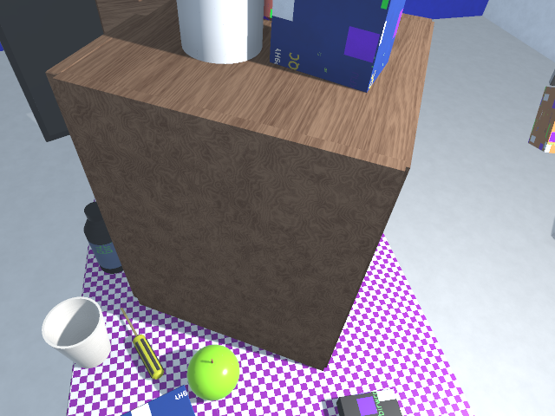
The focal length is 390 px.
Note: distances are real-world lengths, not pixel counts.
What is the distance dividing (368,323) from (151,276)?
1.154 feet

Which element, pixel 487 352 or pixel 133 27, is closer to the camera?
pixel 133 27

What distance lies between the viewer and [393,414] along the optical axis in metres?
0.531

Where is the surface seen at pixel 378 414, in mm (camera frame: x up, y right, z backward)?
(-278, 136, -530)

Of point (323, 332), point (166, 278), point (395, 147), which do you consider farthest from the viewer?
point (166, 278)

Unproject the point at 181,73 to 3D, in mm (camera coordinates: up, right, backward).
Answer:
(126, -90, -369)

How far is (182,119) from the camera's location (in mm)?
331

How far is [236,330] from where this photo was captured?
592 mm

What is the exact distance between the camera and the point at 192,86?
1.164ft

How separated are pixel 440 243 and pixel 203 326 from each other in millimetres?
1465

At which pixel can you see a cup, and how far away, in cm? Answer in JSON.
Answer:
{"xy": [75, 328], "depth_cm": 57.3}

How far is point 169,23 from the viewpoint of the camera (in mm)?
438

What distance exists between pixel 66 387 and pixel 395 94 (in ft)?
4.598

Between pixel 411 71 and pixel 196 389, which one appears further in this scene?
pixel 196 389

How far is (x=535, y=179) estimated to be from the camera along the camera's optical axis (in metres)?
2.156

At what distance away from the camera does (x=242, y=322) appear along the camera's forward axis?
22.29 inches

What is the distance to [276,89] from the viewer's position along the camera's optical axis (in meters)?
0.360

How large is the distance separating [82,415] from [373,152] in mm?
516

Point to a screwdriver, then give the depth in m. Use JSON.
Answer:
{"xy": [146, 353], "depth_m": 0.573}
